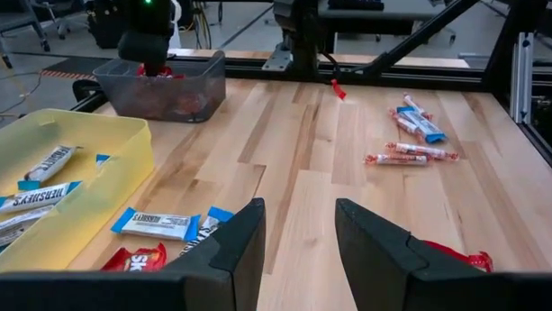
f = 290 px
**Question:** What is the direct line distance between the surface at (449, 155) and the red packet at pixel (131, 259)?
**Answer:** 402 millimetres

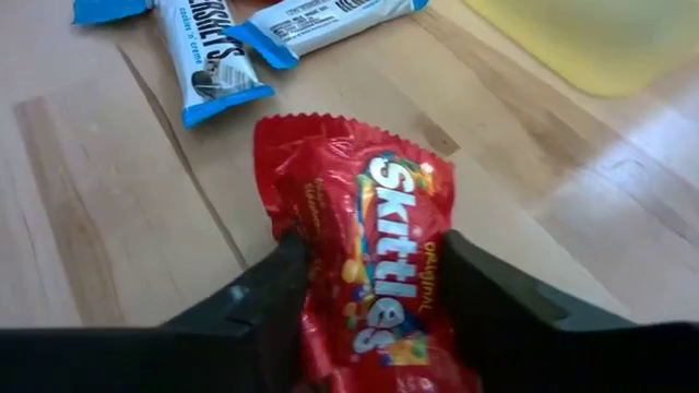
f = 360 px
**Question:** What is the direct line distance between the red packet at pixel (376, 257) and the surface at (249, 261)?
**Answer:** 57 millimetres

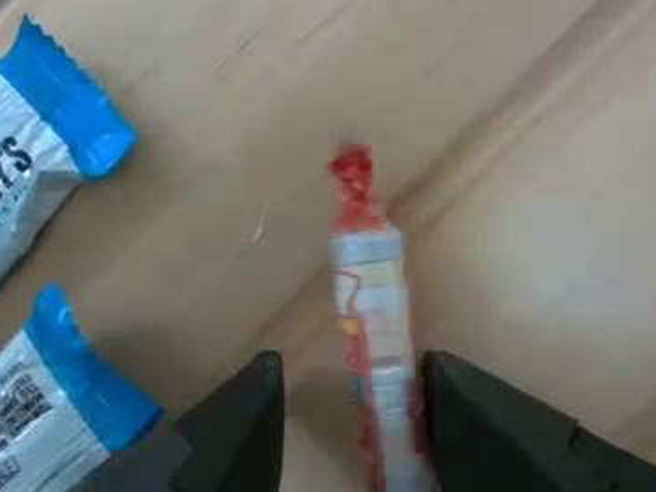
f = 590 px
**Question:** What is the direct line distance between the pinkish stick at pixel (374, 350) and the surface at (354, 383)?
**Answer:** 7 millimetres

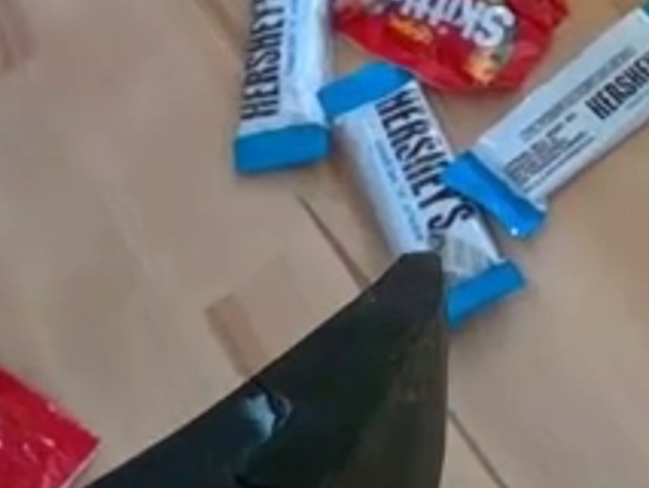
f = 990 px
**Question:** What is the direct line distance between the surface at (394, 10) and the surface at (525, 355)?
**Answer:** 125 millimetres

